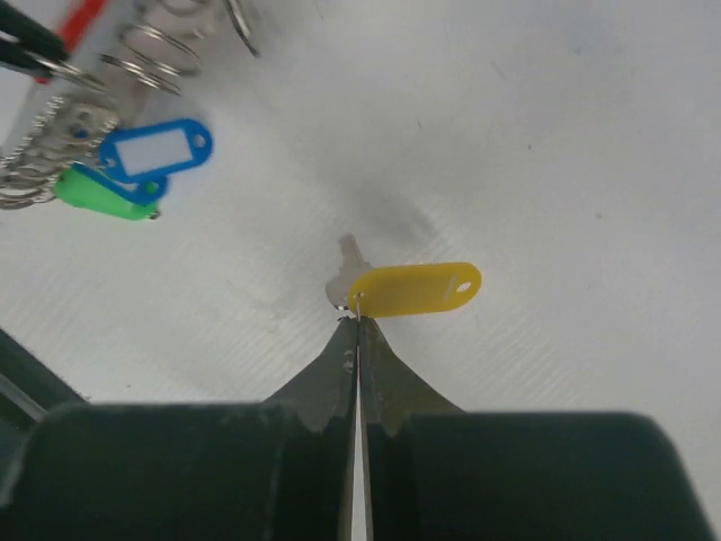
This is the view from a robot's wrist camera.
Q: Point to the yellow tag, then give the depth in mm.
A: (415, 289), 147 mm
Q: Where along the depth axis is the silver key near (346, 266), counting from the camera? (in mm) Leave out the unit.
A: 218
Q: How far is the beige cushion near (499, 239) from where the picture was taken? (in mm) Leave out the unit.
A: not in the image
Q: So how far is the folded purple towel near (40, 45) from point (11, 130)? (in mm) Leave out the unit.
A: not in the image
